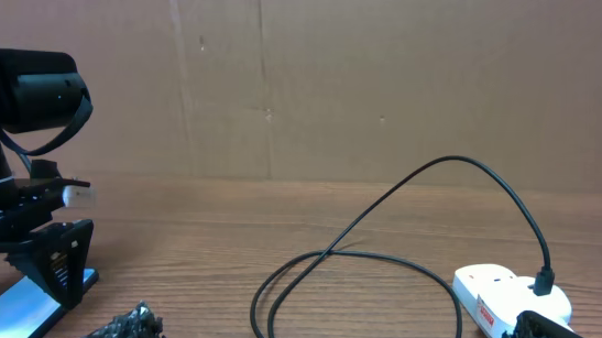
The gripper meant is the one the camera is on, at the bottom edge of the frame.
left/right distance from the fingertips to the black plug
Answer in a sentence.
The arm's lateral step to align the jaws with the black plug is 16.0 cm right.
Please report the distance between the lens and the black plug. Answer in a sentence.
Measured from the camera, the black plug is 27.9 cm away.
